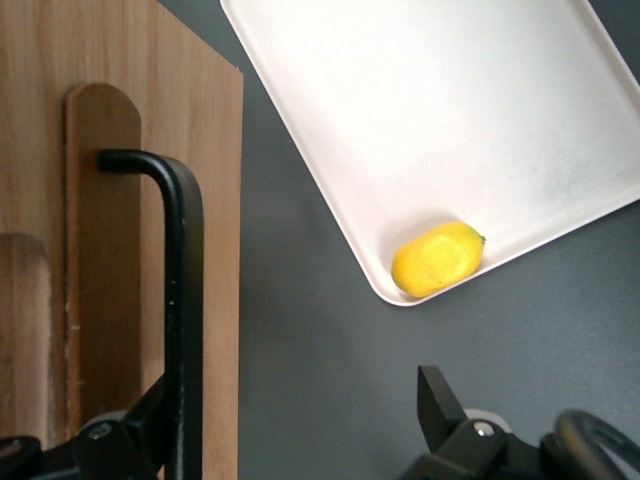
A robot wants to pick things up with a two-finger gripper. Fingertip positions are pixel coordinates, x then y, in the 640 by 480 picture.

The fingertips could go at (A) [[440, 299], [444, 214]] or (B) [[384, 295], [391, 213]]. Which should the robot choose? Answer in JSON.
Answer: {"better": "A", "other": "slips"}

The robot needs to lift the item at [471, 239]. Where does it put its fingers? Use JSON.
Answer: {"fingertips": [[417, 222], [456, 291]]}

